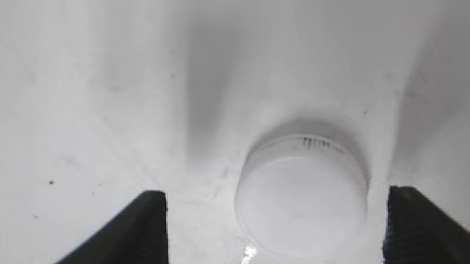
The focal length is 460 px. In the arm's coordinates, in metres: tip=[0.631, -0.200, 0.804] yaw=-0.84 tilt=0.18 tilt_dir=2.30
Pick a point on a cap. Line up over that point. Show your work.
Cap: at (300, 194)
Where the gripper would land: (284, 199)
Error right in the image ≈ 0.005 m
Error up in the image ≈ 0.002 m
Image right, in the arm's axes = (cos(yaw), sin(yaw)) = (cos(-0.84), sin(-0.84)) = (0.667, -0.745)
Image up, in the arm's axes = (-sin(yaw), cos(yaw)) = (0.745, 0.667)
Move = error right × image right + error up × image up = 0.005 × (0.667, -0.745) + 0.002 × (0.745, 0.667) = (0.005, -0.002) m
New position = tip + move = (0.631, -0.200) + (0.005, -0.002) = (0.636, -0.202) m
Length of the move = √(0.005² + (-0.002)²) = 0.005 m
Lined up before the move (within 0.02 m)? 0.005 < 0.02, so yes
